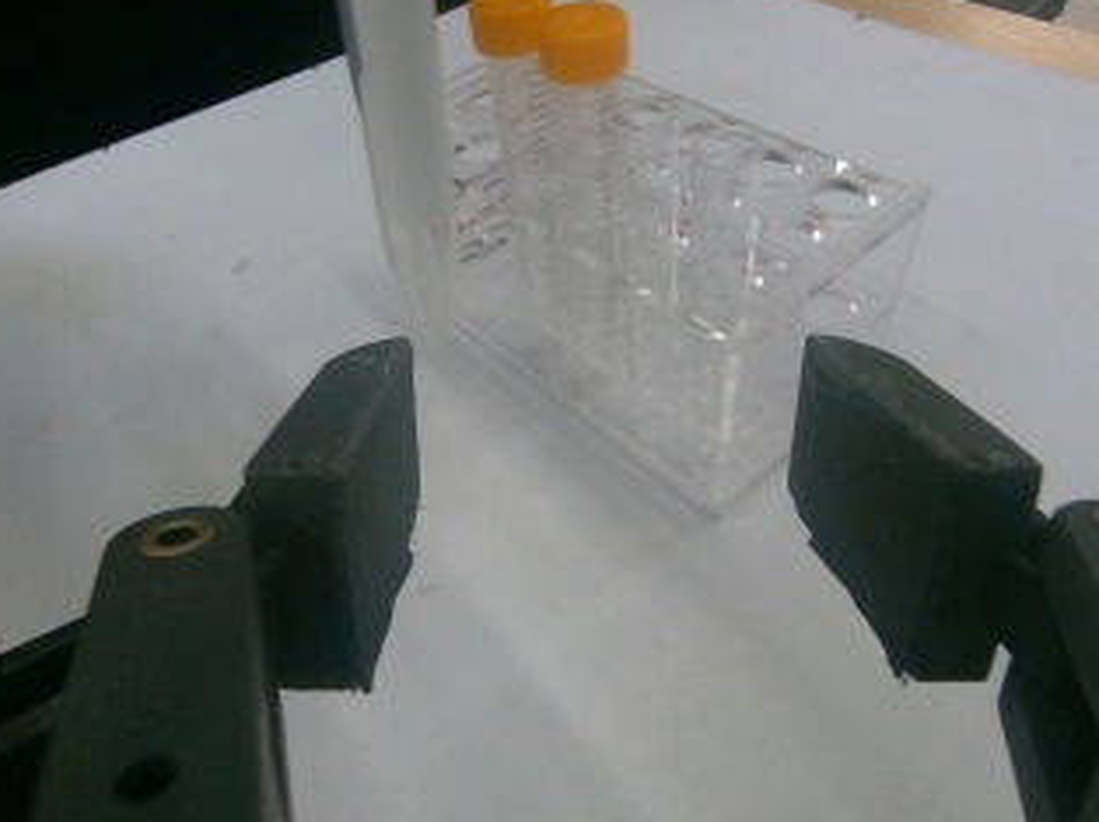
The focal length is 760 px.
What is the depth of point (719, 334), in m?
0.175
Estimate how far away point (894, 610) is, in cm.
8.4
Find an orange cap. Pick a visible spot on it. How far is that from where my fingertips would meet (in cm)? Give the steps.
Where the fingertips would meet: at (612, 446), depth ~ 11.2 cm
Orange cap: at (586, 29), depth ~ 16.5 cm
Forward = object depth - fingertip depth = 16.5 - 11.2 = 5.3 cm
Right of the fingertips ~ -0.1 cm
Down from the fingertips ~ -8.8 cm
Straight-line distance = sqrt(forward**2 + right**2 + down**2) = sqrt(5.3**2 + (-0.1)**2 + (-8.8)**2) = 10.3 cm
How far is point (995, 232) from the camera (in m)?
0.296
